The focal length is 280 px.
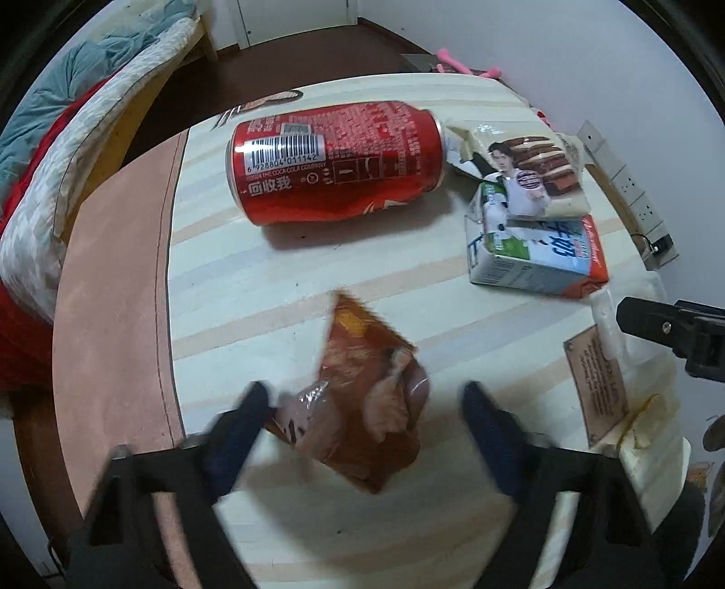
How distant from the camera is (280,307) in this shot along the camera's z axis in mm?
151

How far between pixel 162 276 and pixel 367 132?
6.43 inches

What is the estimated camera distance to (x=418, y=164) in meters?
0.128

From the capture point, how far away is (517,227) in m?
0.122

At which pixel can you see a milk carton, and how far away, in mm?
(539, 254), 120 mm

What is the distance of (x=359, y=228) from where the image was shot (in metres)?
0.166

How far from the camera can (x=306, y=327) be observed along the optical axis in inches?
5.81

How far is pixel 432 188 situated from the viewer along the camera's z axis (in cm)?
14.5

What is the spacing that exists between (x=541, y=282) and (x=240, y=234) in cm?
19.0

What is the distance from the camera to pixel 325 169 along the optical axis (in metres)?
0.120

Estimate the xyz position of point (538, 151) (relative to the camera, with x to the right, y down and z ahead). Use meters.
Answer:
(0.096, -0.086, 0.113)

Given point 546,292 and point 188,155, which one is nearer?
point 546,292

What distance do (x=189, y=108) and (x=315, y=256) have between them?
1589 millimetres

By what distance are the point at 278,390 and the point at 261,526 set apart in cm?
8.3

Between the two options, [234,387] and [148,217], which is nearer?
[234,387]

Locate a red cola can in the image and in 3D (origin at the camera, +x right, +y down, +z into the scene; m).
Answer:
(335, 161), at (-0.014, -0.069, 0.119)

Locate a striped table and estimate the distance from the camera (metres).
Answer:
(254,290), 0.154 metres

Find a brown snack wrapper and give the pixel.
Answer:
(358, 408)

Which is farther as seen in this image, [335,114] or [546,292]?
[546,292]

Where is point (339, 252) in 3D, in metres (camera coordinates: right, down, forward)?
(-0.015, -0.032, 0.161)

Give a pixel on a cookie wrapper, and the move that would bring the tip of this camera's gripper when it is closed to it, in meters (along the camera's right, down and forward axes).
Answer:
(526, 172), offset (0.084, -0.104, -0.016)

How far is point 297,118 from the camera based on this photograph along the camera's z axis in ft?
0.389
